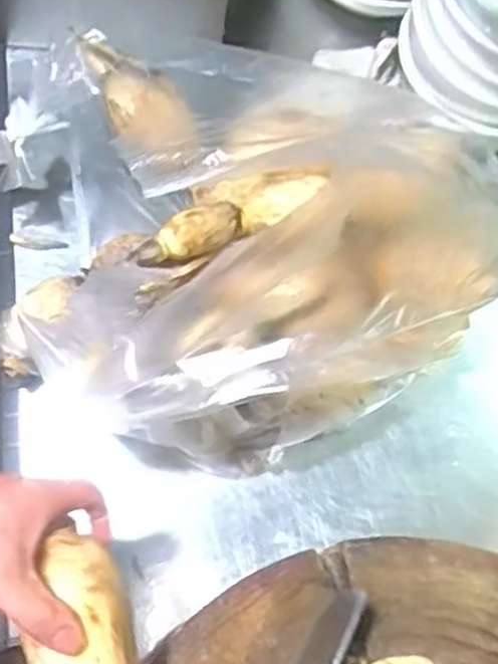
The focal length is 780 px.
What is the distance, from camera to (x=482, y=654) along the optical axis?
548mm

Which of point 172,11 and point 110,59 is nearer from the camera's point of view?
point 110,59

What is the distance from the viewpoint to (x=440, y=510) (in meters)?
0.675

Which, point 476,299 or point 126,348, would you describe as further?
point 476,299

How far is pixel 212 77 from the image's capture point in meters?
0.655

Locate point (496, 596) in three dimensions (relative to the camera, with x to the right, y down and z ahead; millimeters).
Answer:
(175, 191, 565)

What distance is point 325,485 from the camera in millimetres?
670

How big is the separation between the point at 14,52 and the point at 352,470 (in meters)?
0.531

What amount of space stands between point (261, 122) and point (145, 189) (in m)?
0.150

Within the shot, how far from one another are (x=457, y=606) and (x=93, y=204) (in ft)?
1.479

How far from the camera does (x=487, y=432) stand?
707mm

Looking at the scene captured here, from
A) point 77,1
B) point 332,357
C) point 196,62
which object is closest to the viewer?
point 332,357

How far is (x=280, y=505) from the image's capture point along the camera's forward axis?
65.3cm

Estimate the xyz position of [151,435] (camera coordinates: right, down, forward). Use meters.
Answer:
(-0.076, 0.081, 0.588)

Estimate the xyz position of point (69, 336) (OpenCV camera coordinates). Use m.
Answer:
(-0.117, 0.004, 0.499)

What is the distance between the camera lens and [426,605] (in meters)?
0.552

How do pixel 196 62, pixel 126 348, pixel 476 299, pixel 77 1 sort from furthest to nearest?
pixel 77 1, pixel 196 62, pixel 476 299, pixel 126 348

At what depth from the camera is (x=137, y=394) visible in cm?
51.5

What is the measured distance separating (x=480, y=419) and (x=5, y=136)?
47.0cm

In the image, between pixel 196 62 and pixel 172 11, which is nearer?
pixel 196 62

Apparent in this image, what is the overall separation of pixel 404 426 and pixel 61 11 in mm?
500

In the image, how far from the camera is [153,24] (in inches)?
30.29

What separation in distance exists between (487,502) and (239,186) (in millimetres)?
341
